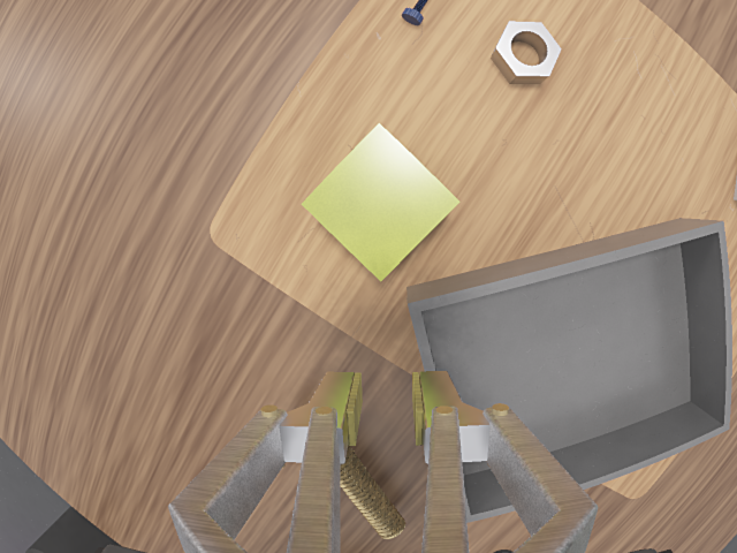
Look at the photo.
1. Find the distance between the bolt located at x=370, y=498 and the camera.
About 24.1cm.
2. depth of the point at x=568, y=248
About 22.5cm.
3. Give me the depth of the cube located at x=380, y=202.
About 18.7cm.
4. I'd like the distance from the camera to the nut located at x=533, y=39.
About 20.6cm.
